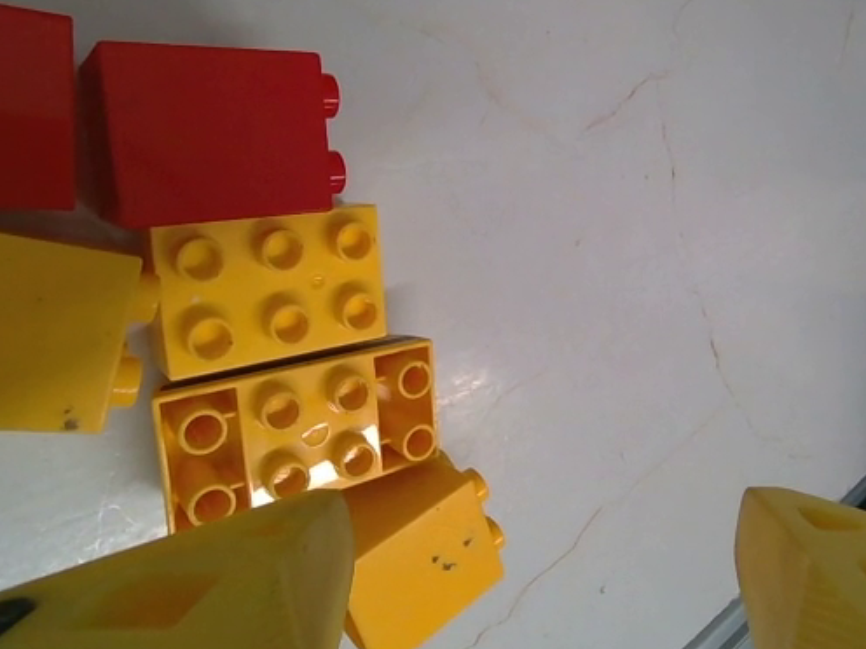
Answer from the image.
If the yellow lego at [54, 306] were moved slightly rightward in the frame, would it get farther from the yellow brick at [343, 419] in the image? Return JSON.

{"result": "no"}

If the image's left-right axis were reversed, which side of the yellow brick at [343, 419] would the yellow lego at [54, 306] be on: right or left? Return JSON.

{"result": "right"}

